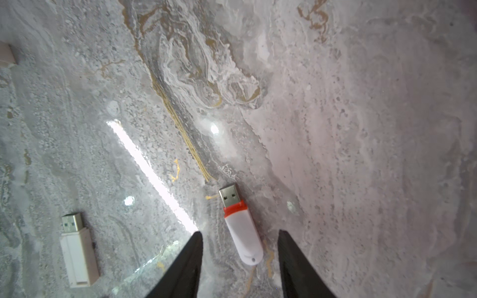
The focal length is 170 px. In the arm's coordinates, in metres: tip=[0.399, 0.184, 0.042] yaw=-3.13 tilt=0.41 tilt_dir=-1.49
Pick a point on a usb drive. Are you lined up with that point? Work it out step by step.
Usb drive: pixel (239, 220)
Spot straight below the gripper: (240, 222)
Gap right in the picture ≈ -0.001 m
Gap up in the picture ≈ 0.001 m
Picture right, in the arm's axes = (cos(yaw), sin(yaw)) = (cos(-3.13), sin(-3.13)) = (-1.000, -0.012)
Picture up, in the arm's axes = (-sin(yaw), cos(yaw)) = (0.012, -1.000)
Move = gap right · picture right + gap up · picture up = -0.001 · (-1.000, -0.012) + 0.001 · (0.012, -1.000) = (0.001, -0.001) m
Goal = tip + move = (0.399, 0.184) + (0.001, -0.001) = (0.400, 0.183) m
Length of the move = √(0.001² + (-0.001)²) = 0.001 m
Lined up (within 0.02 m)? 0.001 < 0.02, so yes
